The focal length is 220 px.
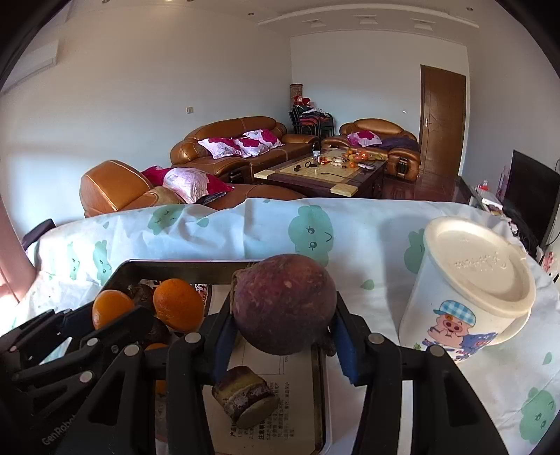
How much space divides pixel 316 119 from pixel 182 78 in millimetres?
2354

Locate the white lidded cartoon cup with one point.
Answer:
(469, 291)

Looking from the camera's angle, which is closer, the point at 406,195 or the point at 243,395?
the point at 243,395

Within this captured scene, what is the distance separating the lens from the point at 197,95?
2225 millimetres

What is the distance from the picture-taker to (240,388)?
101 mm

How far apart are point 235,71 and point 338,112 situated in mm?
2109

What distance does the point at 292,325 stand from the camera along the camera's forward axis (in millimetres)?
79

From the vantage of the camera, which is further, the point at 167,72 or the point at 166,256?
the point at 167,72

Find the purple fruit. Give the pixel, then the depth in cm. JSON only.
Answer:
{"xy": [284, 308], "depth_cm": 8.0}

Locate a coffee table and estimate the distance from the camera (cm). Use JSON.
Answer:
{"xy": [315, 172], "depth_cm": 156.8}

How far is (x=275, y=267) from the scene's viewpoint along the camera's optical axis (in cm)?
9.1

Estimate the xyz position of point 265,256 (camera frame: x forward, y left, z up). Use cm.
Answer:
(20.3, 1.6, -1.4)

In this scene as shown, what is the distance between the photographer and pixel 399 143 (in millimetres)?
2698

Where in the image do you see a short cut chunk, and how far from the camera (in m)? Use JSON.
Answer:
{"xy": [245, 399], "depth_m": 0.095}

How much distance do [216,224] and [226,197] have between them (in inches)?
48.79

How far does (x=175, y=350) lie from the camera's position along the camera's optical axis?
0.215 feet

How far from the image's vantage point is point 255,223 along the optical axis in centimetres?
21.9

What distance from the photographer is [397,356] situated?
0.199 ft

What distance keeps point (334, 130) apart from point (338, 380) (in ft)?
14.566

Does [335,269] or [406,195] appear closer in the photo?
[335,269]

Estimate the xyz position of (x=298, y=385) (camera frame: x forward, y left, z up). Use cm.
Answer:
(12.8, -1.2, -10.3)
